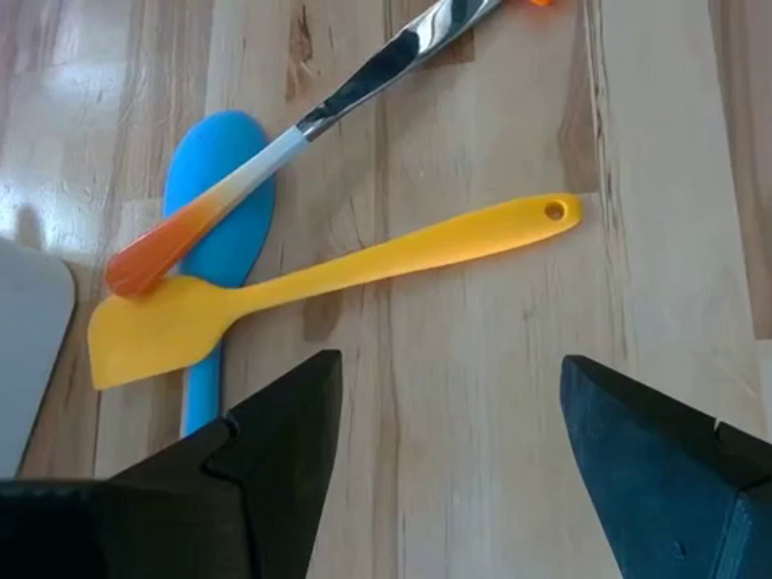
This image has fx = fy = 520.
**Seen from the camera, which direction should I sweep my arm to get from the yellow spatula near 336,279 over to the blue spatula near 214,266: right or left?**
left

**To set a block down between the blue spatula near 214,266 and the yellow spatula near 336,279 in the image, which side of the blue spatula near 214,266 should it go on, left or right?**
right

